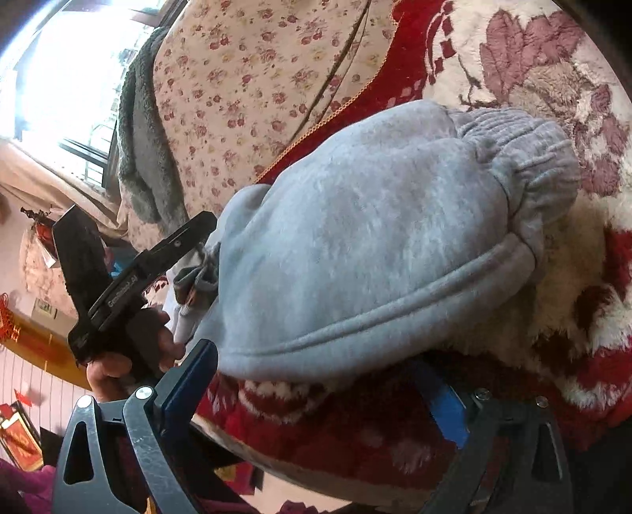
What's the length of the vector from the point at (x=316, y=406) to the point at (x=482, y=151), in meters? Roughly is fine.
0.18
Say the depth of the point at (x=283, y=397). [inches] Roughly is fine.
7
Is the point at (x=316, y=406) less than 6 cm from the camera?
No.
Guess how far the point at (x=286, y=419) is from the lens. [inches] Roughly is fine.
7
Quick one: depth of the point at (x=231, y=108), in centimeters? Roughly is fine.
44
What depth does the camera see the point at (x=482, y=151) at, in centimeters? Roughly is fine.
6
